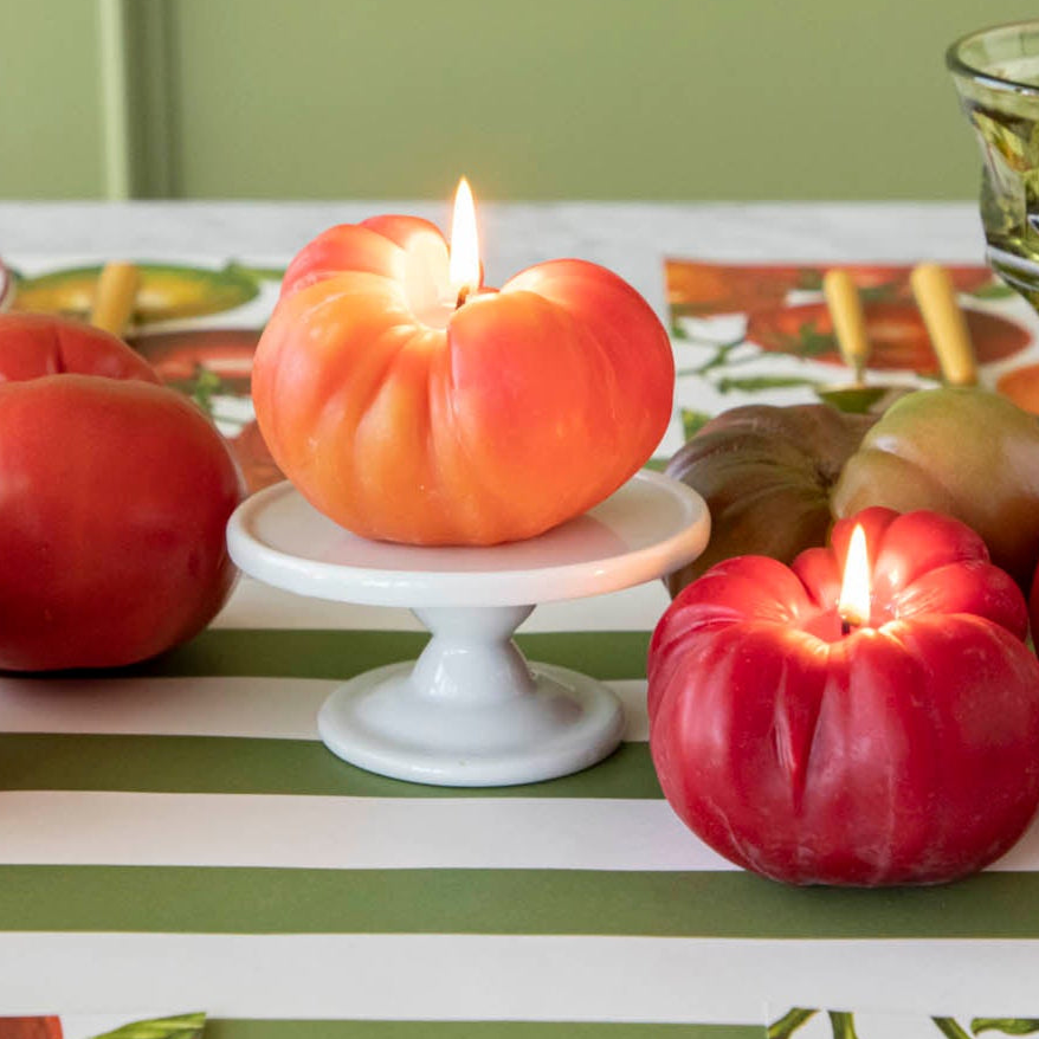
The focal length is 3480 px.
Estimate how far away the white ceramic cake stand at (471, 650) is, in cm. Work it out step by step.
Edges: (226, 545), (710, 533)
Physical span ≈ 11.8 cm
Apparent span = √((710 − 226)² + (545 − 533)²) = 484 px
Depth = focal length × physical span / apparent span = 3480 × 11.8 / 484 = 84.8 cm
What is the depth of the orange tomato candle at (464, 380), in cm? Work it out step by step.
Edges: (251, 380), (674, 380)
Physical span ≈ 9.9 cm
Apparent span = 674 − 251 = 423 px
Depth = focal length × physical span / apparent span = 3480 × 9.9 / 423 = 81.4 cm
